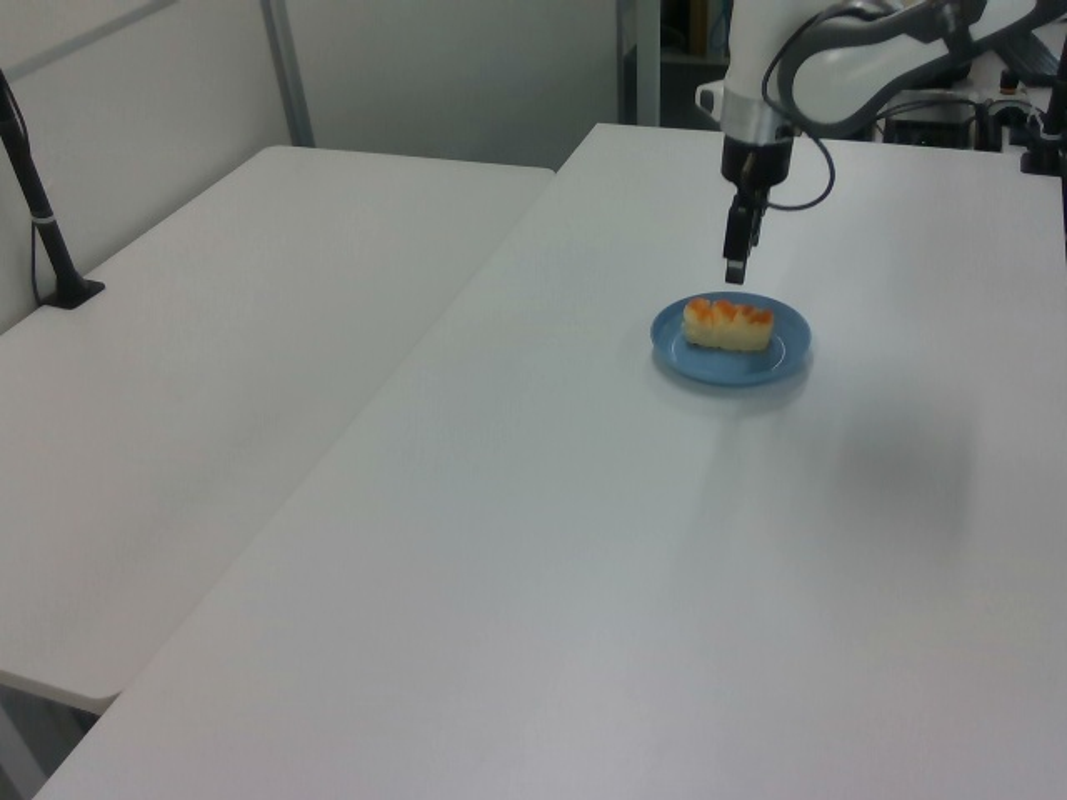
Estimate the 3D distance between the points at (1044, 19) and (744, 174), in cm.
33.4
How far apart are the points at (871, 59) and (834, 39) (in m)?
0.038
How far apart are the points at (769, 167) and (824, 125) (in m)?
0.153
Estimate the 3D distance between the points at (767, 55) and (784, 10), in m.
0.045
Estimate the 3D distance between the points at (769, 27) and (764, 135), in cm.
11.3
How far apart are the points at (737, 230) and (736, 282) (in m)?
0.076
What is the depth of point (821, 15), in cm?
99.4
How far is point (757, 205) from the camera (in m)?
1.139
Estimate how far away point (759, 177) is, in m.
1.102
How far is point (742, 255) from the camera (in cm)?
112.4
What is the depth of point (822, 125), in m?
0.944
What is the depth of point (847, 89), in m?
0.912
